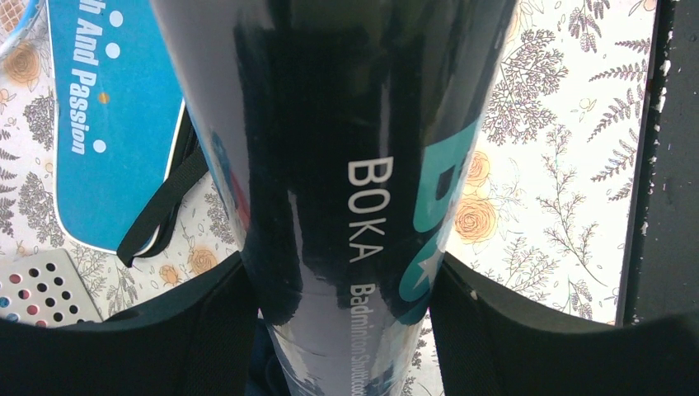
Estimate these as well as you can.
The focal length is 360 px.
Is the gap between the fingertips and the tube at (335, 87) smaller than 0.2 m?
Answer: yes
